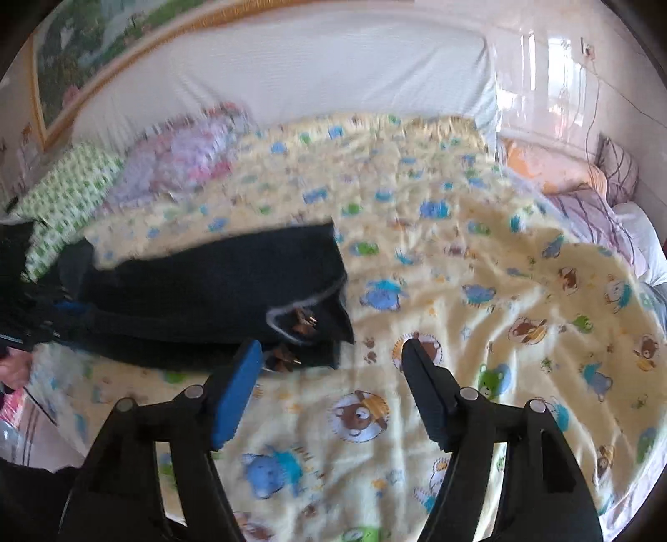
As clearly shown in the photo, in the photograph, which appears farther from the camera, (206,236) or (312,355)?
(206,236)

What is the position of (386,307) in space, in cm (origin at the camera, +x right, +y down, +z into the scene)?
(3.9, 2.3, 18.0)

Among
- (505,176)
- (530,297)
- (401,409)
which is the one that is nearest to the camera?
(401,409)

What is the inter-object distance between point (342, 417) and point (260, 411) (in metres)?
0.05

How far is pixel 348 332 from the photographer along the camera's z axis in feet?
0.51

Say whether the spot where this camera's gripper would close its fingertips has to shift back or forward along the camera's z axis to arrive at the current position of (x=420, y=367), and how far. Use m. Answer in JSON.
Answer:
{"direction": "back", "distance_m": 0.040}

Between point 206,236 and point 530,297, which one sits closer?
point 530,297

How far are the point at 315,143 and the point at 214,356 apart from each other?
1.635ft

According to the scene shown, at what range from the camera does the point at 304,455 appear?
0.11m

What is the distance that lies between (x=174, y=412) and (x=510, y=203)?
1.178ft

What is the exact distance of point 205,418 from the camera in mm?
62

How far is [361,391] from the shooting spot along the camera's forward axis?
0.448 feet

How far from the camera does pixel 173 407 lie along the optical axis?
0.205ft

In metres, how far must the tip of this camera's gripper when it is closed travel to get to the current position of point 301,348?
0.03

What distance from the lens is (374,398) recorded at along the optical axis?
132 mm

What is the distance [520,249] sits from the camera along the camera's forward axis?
0.21 m

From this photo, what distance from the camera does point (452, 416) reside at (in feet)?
0.21

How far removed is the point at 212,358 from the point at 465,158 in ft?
1.63

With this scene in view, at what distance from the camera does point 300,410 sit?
13.1 cm

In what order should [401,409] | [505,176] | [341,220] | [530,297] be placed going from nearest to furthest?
[401,409] < [530,297] < [341,220] < [505,176]

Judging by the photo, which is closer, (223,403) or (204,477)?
(204,477)

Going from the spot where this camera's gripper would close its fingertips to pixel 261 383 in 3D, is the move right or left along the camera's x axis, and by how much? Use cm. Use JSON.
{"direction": "left", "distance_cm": 4.5}

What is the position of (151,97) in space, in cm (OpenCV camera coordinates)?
(-52.1, -51.3, 46.6)

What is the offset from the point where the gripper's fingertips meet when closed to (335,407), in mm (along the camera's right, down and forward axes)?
(1, 38, 2)

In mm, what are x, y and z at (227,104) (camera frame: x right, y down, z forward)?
(-272, -447, 523)

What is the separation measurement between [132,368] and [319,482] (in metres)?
0.17

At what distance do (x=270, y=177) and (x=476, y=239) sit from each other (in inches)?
12.82
